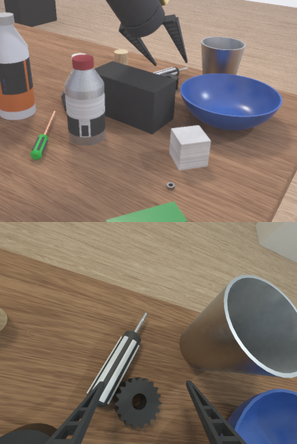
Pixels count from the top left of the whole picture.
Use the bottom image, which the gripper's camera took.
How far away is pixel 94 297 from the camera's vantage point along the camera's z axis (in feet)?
0.571

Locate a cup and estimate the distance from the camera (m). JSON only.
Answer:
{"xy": [253, 326], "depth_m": 0.158}

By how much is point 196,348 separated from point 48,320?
158 mm

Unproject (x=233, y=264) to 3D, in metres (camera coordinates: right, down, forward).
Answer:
(0.834, -0.674, 1.394)

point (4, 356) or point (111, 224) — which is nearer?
point (4, 356)

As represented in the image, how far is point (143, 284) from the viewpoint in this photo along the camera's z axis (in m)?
0.997

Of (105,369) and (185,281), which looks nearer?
(105,369)

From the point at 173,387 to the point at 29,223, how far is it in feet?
4.282

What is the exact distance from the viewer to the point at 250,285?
13.3 cm

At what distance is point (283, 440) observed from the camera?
174 mm

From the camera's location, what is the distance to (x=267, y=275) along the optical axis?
4.953ft

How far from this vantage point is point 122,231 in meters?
1.103

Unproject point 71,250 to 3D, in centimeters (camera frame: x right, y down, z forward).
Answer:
(-50.0, -53.3, 91.5)

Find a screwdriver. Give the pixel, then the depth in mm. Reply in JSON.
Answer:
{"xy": [117, 364], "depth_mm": 135}

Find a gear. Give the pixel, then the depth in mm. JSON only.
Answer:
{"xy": [145, 404], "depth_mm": 133}

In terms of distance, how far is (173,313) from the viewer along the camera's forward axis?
20.1cm

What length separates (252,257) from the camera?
5.077 feet

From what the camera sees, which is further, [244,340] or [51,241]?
[51,241]

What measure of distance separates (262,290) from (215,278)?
4.223 ft

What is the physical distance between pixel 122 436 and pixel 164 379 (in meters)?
0.070
